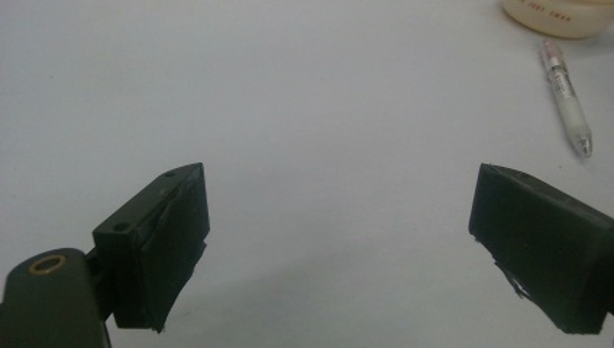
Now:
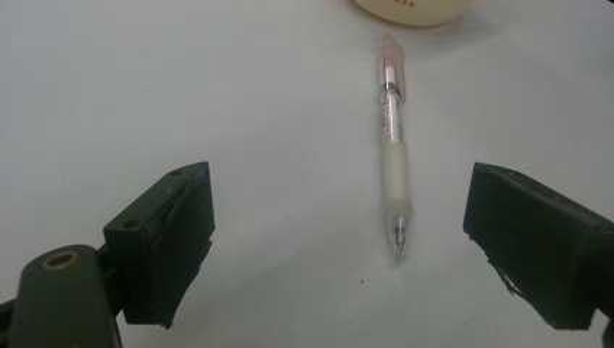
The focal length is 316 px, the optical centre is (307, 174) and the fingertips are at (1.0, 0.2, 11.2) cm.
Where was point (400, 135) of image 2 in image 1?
[573, 94]
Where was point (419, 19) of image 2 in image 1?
[571, 31]
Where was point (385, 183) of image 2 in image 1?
[565, 119]
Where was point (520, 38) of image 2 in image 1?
out of view
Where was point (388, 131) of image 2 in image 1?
[563, 91]
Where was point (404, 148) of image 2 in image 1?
[577, 102]
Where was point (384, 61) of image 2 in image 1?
[548, 54]
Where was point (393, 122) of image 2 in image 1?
[566, 87]
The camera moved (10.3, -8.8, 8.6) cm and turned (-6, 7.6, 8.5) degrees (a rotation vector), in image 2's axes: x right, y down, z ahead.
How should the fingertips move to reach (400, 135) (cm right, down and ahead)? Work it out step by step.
Match in image 1: (573, 94)
Lens distortion: small
Corrected for the turn = (573, 94) rotated by (6, -7.6, -8.5) degrees = (501, 33)
Disparity in y = 33 − 135 = -102 px
Pixels from centre = 33 − 174 = -141 px
Depth = (focal length × move down − pixels from centre × move ahead) / disparity = (316 × (-8.8) − (-141) × 8.6) / (-102) = (-2780.8 − (-1212.6)) / (-102) = -1568.2 / (-102) = 15.4 cm
Right of the camera = (x − centre x) × depth / focal length = (400 − 307) × 15.4 / 316 = 4.5 cm
Down from the camera = (y − centre y) × depth / focal length = (135 − 174) × 15.4 / 316 = -1.9 cm
Offset = (right, down, depth) − fingertips = (4.5, -1.9, 15.4) − (1.0, 0.2, 11.2) = (3.5, -2.1, 4.2) cm
Between the fingers? no
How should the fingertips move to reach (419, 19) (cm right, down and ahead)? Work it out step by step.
Match in image 1: (571, 31)
Lens distortion: small
Corrected for the turn = (571, 31) rotated by (6, -7.6, -8.5) degrees = (495, -29)
Disparity in x = 495 − 419 = 76 px
Pixels from centre = 495 − 307 = 188 px
Depth = (focal length × move right − pixels from centre × move ahead) / disparity = (316 × 10.3 − 188 × 8.6) / 76 = (3254.8 − 1616.8) / 76 = 1638 / 76 = 21.6 cm
Right of the camera ≈ 7.8 cm
Down from the camera ≈ -10.7 cm
Offset = (right, down, depth) − fingertips = (7.8, -10.7, 21.6) − (1.0, 0.2, 11.2) = (6.8, -10.9, 10.4) cm
Between the fingers? no
